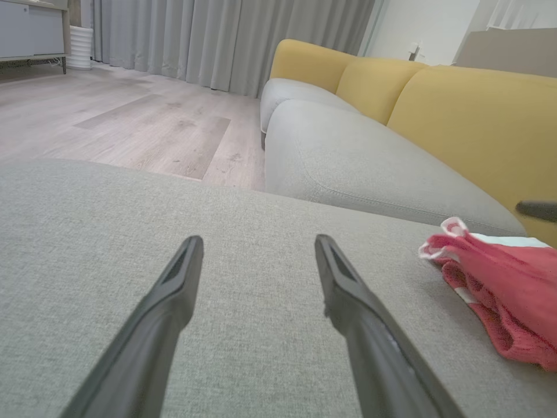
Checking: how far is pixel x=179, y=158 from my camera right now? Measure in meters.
1.324 m
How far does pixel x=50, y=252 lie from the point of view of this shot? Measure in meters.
0.189 m
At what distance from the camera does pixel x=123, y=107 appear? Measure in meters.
1.805 m
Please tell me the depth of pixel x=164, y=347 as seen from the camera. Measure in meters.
0.065 m
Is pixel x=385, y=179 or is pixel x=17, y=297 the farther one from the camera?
Pixel x=385, y=179
